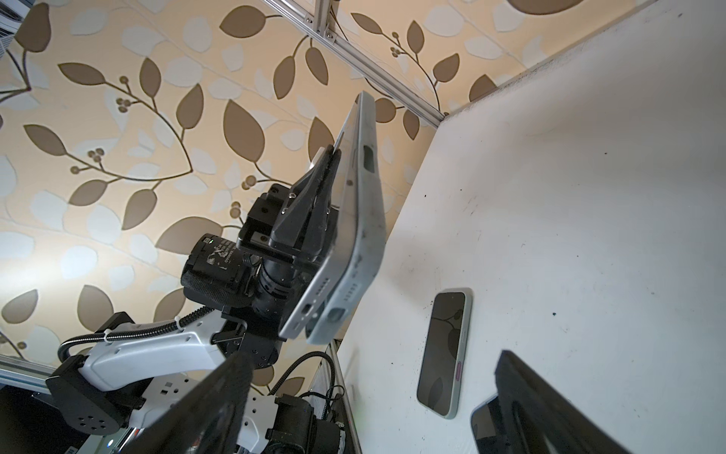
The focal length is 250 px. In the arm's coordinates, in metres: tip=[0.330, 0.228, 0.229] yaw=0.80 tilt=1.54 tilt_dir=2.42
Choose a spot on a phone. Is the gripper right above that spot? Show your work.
Phone: at (303, 314)
Spot straight below the gripper: below the picture
Offset right in the picture ≈ -0.005 m
Offset up in the picture ≈ 0.014 m
Picture right, in the arm's axes = (cos(yaw), sin(yaw)) = (cos(0.80), sin(0.80)) = (0.697, 0.717)
Picture up, in the arm's axes = (-sin(yaw), cos(yaw)) = (-0.717, 0.697)
Move = offset right × picture right + offset up × picture up = -0.005 × (0.697, 0.717) + 0.014 × (-0.717, 0.697) = (-0.014, 0.006) m
Target = tip + move = (0.330, 0.228) + (-0.014, 0.006) = (0.316, 0.234) m
Length of the move = √((-0.014)² + 0.006²) = 0.015 m
Lined up (within 0.02 m)? 0.015 < 0.02, so yes
